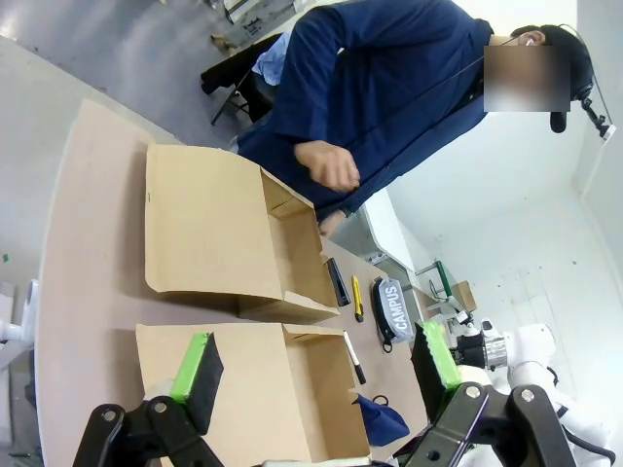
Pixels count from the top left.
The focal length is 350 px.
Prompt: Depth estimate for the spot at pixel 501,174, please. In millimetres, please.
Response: 3036 mm

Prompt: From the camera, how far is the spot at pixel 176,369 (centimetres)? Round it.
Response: 33 cm

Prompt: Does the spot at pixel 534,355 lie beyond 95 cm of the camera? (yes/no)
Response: no

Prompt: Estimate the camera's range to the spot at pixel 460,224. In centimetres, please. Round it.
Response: 354 cm

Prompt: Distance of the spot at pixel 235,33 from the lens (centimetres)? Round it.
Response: 249 cm

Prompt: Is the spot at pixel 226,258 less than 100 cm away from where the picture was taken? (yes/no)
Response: yes

